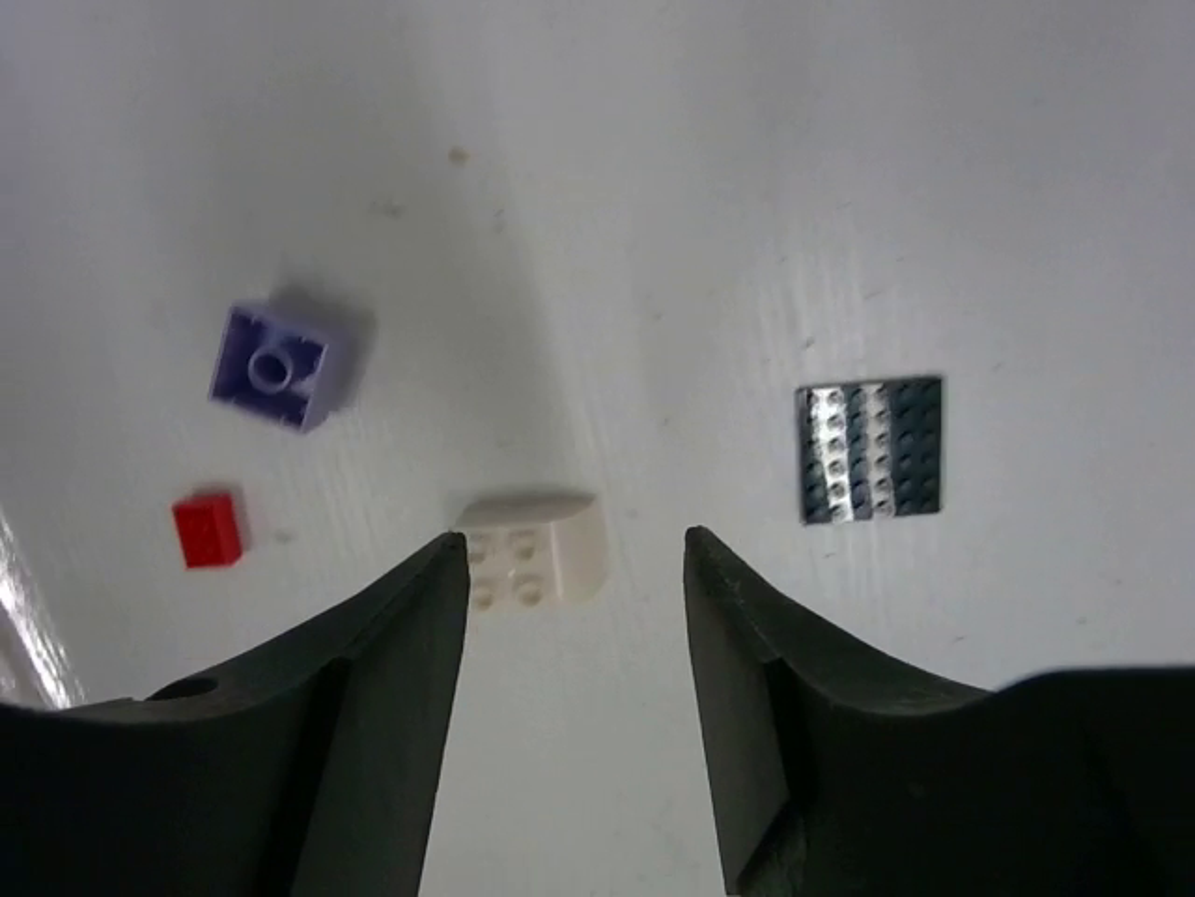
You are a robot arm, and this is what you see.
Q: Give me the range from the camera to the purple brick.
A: 9.0 inches
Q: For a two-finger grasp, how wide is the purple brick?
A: 1.5 inches
